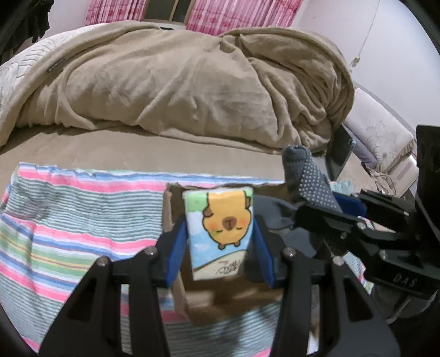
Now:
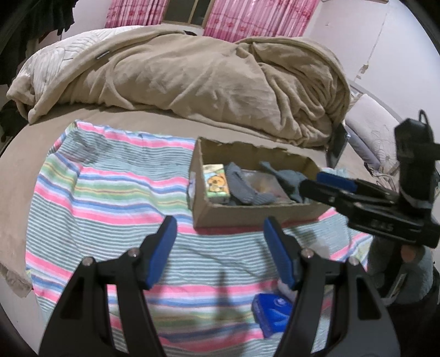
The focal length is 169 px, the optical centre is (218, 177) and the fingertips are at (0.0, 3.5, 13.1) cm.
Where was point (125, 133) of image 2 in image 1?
[76, 174]
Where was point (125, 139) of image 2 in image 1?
[76, 183]
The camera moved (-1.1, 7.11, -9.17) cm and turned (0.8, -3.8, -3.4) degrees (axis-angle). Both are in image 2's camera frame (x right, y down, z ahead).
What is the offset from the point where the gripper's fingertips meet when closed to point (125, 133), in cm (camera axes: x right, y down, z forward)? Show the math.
In image 1: (76, 174)
Lens distortion: too large to triangulate
Estimated depth ≈ 28.0 cm
Right of the camera ≈ -17.7 cm
Down from the camera ≈ -8.5 cm
From the fingertips = (right, down, depth) − fingertips = (-17.7, -8.5, 28.0) − (0.0, 3.5, 13.1) = (-17.7, -12.0, 14.9) cm
If I closed now, would that point be between the fingertips? no
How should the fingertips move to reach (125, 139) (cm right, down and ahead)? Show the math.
In image 1: (76, 183)
Lens distortion: too large to triangulate
Estimated depth ≈ 27.4 cm
Right of the camera ≈ -17.3 cm
Down from the camera ≈ -7.2 cm
From the fingertips = (right, down, depth) − fingertips = (-17.3, -7.2, 27.4) − (0.0, 3.5, 13.1) = (-17.3, -10.7, 14.3) cm
If I closed now, would that point be between the fingertips? no
